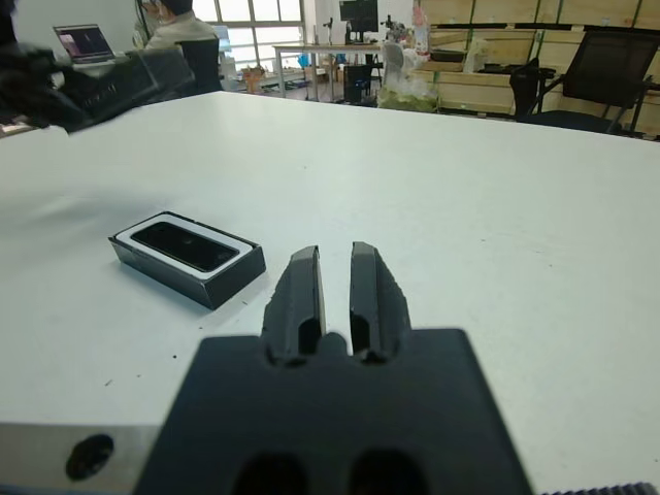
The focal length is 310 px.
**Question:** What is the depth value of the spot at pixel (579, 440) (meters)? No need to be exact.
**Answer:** 0.12 meters.

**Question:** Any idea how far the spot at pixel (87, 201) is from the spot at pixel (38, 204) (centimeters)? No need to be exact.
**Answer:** 6 centimeters.

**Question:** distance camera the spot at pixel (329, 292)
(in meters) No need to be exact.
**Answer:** 0.20 meters.

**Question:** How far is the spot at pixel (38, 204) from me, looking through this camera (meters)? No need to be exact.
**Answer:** 0.33 meters.

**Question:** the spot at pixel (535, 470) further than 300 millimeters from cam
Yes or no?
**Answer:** No.

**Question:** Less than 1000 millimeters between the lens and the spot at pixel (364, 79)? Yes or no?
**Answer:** No.

